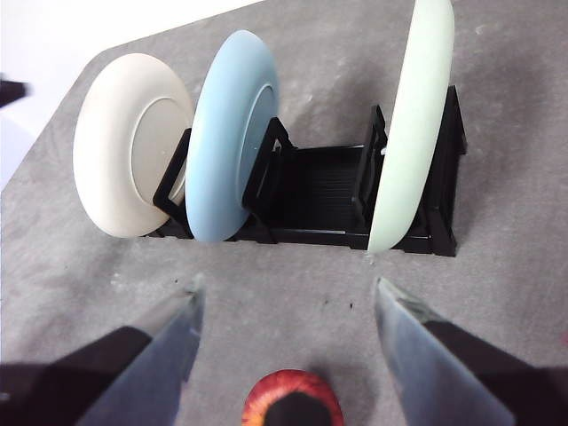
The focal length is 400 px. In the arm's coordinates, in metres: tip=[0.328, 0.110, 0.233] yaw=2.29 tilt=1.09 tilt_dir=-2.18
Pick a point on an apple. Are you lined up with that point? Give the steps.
Apple: pixel (292, 398)
Going straight down, the gripper lands at: (410, 420)
Error right in the picture ≈ -0.068 m
Error up in the picture ≈ 0.008 m
Picture right, in the arm's axes = (cos(yaw), sin(yaw)) = (cos(2.29), sin(2.29)) = (-0.659, 0.752)
Picture up, in the arm's axes = (-sin(yaw), cos(yaw)) = (-0.752, -0.659)
Move = error right * picture right + error up * picture up = -0.068 * (-0.659, 0.752) + 0.008 * (-0.752, -0.659) = (0.039, -0.056) m
Target = tip + move = (0.328, 0.110) + (0.039, -0.056) = (0.367, 0.054) m
Distance to move = sqrt(0.039^2 + (-0.056)^2) = 0.068 m
Lined up (within 0.02 m)? 0.068 >= 0.02, so no
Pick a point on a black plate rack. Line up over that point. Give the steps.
Black plate rack: pixel (320, 191)
Going straight down, the gripper lands at: (410, 420)
Error right in the picture ≈ -0.052 m
Error up in the picture ≈ 0.223 m
Picture right, in the arm's axes = (cos(yaw), sin(yaw)) = (cos(2.29), sin(2.29)) = (-0.659, 0.752)
Picture up, in the arm's axes = (-sin(yaw), cos(yaw)) = (-0.752, -0.659)
Move = error right * picture right + error up * picture up = -0.052 * (-0.659, 0.752) + 0.223 * (-0.752, -0.659) = (-0.133, -0.186) m
Target = tip + move = (0.328, 0.110) + (-0.133, -0.186) = (0.195, -0.076) m
Distance to move = sqrt((-0.133)^2 + (-0.186)^2) = 0.229 m
Lined up already (within 0.02 m)? 0.229 >= 0.02, so no
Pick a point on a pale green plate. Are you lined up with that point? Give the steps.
Pale green plate: pixel (414, 114)
Going straight down, the gripper lands at: (410, 420)
Error right in the picture ≈ 0.054 m
Error up in the picture ≈ 0.111 m
Picture right, in the arm's axes = (cos(yaw), sin(yaw)) = (cos(2.29), sin(2.29)) = (-0.659, 0.752)
Picture up, in the arm's axes = (-sin(yaw), cos(yaw)) = (-0.752, -0.659)
Move = error right * picture right + error up * picture up = 0.054 * (-0.659, 0.752) + 0.111 * (-0.752, -0.659) = (-0.119, -0.033) m
Target = tip + move = (0.328, 0.110) + (-0.119, -0.033) = (0.209, 0.077) m
Distance to move = sqrt((-0.119)^2 + (-0.033)^2) = 0.123 m
Lined up (within 0.02 m)? 0.123 >= 0.02, so no
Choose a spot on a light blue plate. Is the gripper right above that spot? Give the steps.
Light blue plate: pixel (232, 133)
Going straight down, the gripper lands at: (410, 420)
Error right in the picture ≈ -0.074 m
Error up in the picture ≈ 0.174 m
Picture right, in the arm's axes = (cos(yaw), sin(yaw)) = (cos(2.29), sin(2.29)) = (-0.659, 0.752)
Picture up, in the arm's axes = (-sin(yaw), cos(yaw)) = (-0.752, -0.659)
Move = error right * picture right + error up * picture up = -0.074 * (-0.659, 0.752) + 0.174 * (-0.752, -0.659) = (-0.082, -0.170) m
Target = tip + move = (0.328, 0.110) + (-0.082, -0.170) = (0.246, -0.060) m
Distance to move = sqrt((-0.082)^2 + (-0.170)^2) = 0.189 m
Lined up (within 0.02 m)? 0.189 >= 0.02, so no
